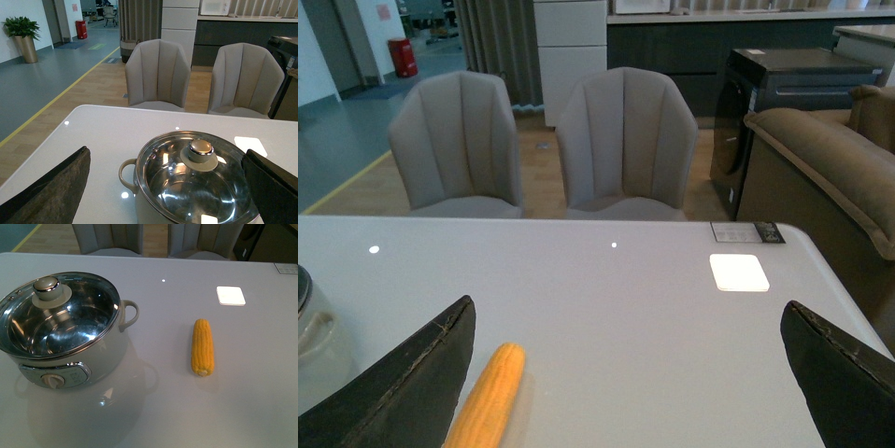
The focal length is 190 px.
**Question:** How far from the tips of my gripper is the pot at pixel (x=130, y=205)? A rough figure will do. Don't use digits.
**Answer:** four hundred three millimetres

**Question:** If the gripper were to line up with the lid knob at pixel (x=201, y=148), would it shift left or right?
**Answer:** right

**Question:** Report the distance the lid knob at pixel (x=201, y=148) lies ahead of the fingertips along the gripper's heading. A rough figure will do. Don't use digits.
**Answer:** one hundred seventy millimetres

